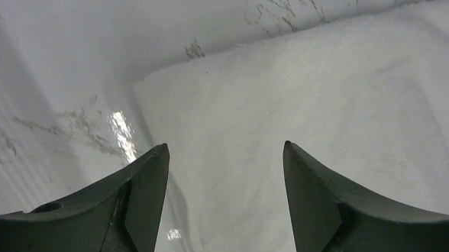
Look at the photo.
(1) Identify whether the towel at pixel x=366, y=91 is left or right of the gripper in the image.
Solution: right
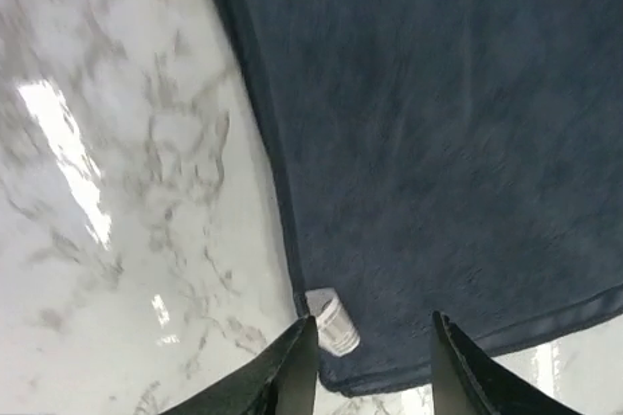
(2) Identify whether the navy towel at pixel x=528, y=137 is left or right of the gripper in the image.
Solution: right
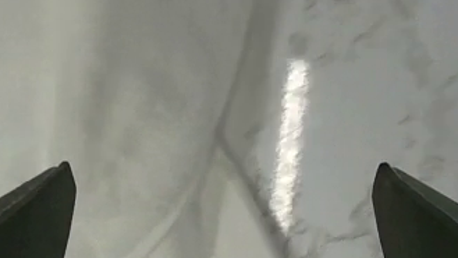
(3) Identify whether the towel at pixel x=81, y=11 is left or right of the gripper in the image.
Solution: left
